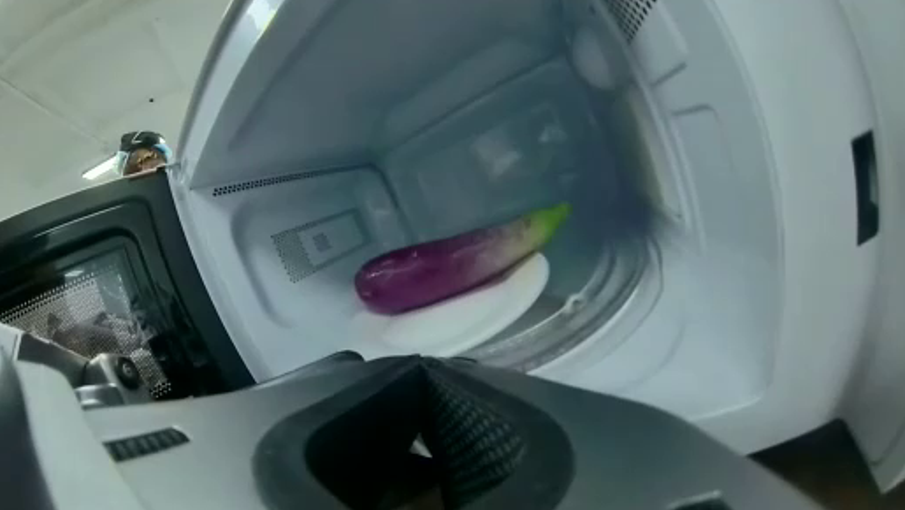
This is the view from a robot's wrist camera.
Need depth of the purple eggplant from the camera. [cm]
16.8
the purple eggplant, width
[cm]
3.4
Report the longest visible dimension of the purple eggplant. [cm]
13.4
